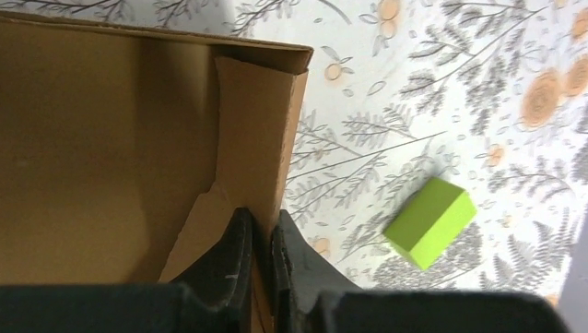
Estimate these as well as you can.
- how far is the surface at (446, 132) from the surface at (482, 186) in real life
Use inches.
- 2.6 inches
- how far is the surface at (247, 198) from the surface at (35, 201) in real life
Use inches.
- 3.2 inches
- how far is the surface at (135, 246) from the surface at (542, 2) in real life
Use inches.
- 10.9 inches
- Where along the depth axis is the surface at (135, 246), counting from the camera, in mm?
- 171 millimeters
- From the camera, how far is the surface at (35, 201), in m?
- 0.144 meters
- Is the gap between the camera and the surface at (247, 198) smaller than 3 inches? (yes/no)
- no
